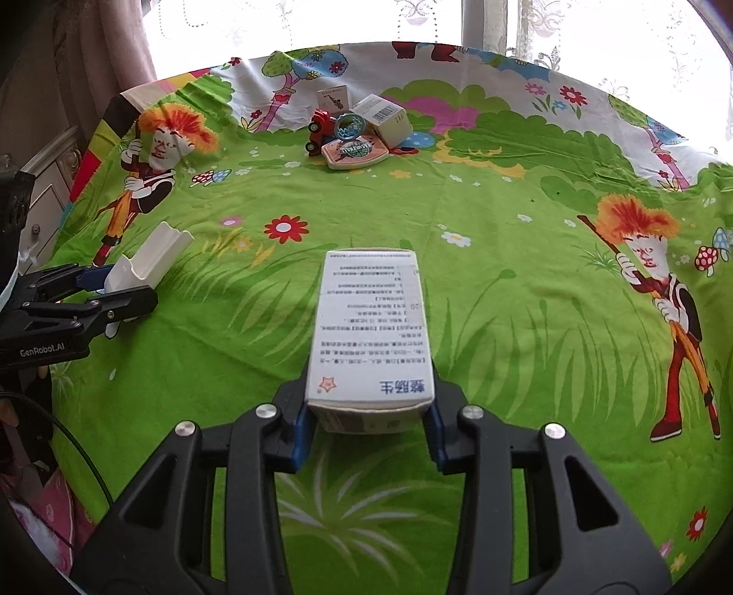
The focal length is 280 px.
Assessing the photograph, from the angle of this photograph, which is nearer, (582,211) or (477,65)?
(582,211)

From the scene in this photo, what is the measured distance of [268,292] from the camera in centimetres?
16.4

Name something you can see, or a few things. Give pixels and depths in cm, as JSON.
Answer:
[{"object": "box", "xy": [368, 330], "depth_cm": 9.4}]

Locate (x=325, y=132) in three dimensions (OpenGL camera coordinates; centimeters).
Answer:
(-5.2, 17.4, -28.5)

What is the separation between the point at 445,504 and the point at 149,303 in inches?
8.06

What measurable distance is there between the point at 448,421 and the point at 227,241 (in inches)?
7.93

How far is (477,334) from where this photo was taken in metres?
0.139

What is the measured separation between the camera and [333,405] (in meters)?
0.078

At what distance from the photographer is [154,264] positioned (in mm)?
149

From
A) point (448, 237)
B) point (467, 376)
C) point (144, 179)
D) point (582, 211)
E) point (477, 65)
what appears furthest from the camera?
point (477, 65)

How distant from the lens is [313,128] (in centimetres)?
27.8

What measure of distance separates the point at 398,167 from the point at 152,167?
327 millimetres

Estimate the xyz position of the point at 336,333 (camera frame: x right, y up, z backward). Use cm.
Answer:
(-1.1, -1.6, -9.3)

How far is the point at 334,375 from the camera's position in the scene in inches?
3.30

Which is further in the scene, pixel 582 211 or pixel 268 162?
pixel 268 162

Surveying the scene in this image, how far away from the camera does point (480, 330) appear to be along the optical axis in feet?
0.460

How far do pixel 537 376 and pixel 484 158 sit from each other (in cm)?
24.6

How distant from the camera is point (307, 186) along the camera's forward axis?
0.249 metres
